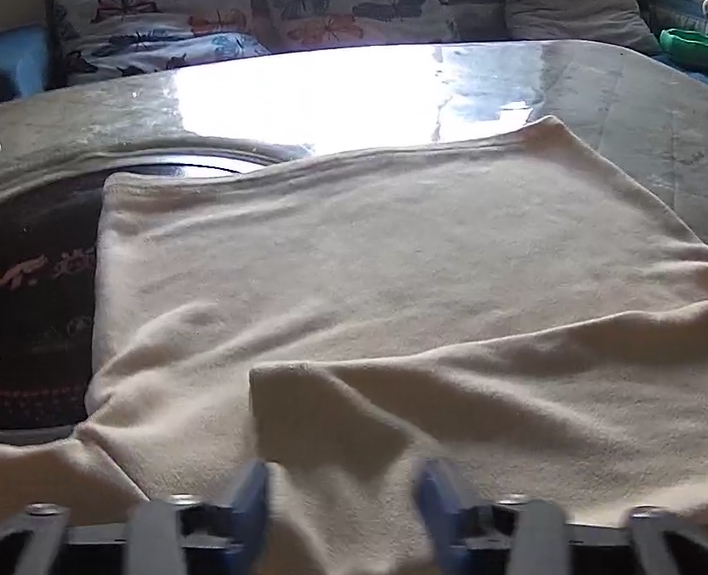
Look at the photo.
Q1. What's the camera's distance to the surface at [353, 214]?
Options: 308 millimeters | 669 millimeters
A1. 308 millimeters

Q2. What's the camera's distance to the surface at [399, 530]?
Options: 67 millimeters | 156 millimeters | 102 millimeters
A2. 156 millimeters

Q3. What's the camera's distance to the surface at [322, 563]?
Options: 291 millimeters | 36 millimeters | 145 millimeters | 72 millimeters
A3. 145 millimeters

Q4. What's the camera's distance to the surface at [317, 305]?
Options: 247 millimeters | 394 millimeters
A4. 247 millimeters

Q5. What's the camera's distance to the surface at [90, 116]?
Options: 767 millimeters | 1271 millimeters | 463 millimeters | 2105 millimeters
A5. 463 millimeters

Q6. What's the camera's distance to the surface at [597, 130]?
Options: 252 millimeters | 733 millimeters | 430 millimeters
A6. 430 millimeters

